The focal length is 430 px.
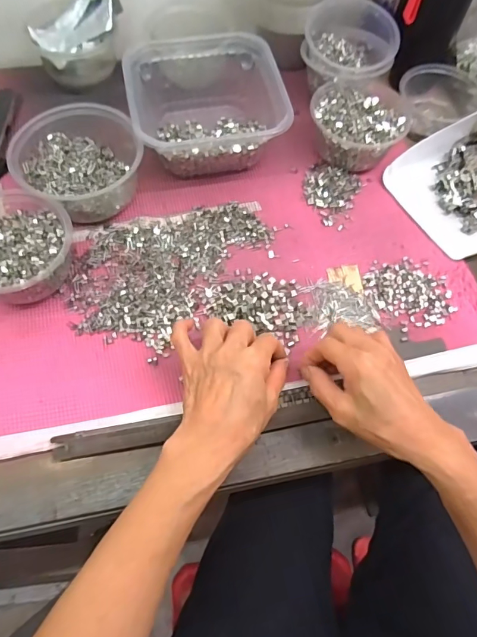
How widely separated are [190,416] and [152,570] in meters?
0.11

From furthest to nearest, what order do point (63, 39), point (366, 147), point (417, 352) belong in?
1. point (63, 39)
2. point (366, 147)
3. point (417, 352)

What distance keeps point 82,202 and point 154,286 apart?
0.12 m

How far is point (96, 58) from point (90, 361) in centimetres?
40.3

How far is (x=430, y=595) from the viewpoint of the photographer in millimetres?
492

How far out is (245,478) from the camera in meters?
0.38

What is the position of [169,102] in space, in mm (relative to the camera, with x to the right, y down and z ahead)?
(-88, -279, 551)

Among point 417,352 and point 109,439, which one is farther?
point 417,352

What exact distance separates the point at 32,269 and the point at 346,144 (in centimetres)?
36.1

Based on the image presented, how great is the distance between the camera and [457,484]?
30.5 cm

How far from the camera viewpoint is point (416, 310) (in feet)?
1.47

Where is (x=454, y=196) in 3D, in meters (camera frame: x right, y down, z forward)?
(0.254, -0.143, 0.503)

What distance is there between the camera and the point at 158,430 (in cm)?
37.7

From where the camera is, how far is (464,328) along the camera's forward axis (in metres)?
0.44

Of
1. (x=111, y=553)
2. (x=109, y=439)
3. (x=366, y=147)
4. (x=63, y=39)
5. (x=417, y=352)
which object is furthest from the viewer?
(x=63, y=39)

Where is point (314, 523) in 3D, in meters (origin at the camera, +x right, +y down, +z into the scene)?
(0.090, 0.243, 0.507)

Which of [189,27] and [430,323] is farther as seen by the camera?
[189,27]

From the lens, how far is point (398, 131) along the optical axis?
0.49 metres

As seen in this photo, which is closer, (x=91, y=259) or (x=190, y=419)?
(x=190, y=419)

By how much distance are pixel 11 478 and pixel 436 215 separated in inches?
20.62

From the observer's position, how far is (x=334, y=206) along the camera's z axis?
0.50m

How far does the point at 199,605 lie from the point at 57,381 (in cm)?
30.2

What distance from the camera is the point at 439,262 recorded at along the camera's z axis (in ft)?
1.56
